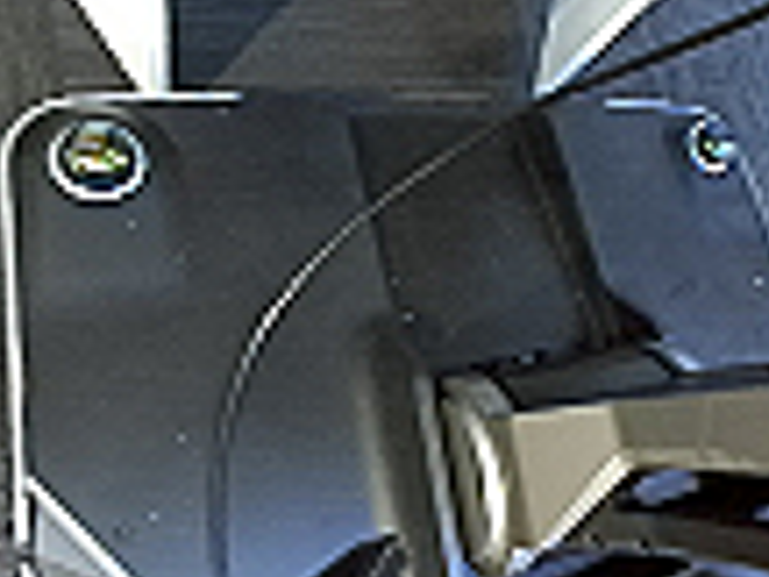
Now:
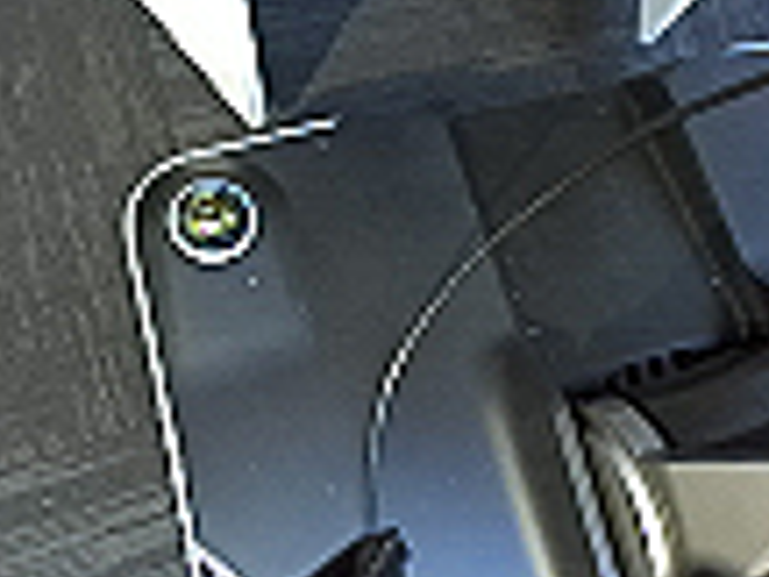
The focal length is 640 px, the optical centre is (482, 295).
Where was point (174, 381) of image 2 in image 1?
[30, 311]
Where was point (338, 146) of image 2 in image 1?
[238, 117]
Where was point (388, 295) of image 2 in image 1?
[268, 259]
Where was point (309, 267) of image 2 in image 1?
[192, 221]
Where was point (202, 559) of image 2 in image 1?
[27, 486]
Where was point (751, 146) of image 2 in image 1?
[618, 183]
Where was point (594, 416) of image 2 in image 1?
[453, 388]
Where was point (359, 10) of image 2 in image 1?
[277, 21]
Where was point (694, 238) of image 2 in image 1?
[563, 257]
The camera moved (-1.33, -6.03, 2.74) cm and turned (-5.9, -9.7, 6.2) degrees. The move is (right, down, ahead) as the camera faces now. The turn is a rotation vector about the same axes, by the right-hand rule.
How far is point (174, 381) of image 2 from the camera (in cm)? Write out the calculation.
Same point in image 1: (30, 311)
Lens distortion: small
Corrected for the turn = (30, 311) rotated by (5.9, 9.7, -6.2) degrees = (177, 285)
Parallax in y = 285 - 381 = -96 px
Pixels from centre = 285 - 295 = -10 px
Depth = (focal length * move down - pixels from centre * move ahead) / parallax = (640 * (-6.03) - (-10) * 2.74) / (-96) = (-3859.2 - (-27.4)) / (-96) = -3831.8 / (-96) = 39.9 cm
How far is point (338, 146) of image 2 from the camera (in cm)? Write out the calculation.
Same point in image 1: (238, 117)
Lens distortion: small
Corrected for the turn = (238, 117) rotated by (5.9, 9.7, -6.2) degrees = (329, 76)
Parallax in y = 76 - 146 = -70 px
Pixels from centre = 76 - 295 = -219 px
Depth = (focal length * move down - pixels from centre * move ahead) / parallax = (640 * (-6.03) - (-219) * 2.74) / (-70) = (-3859.2 - (-600.06)) / (-70) = -3259.14 / (-70) = 46.6 cm
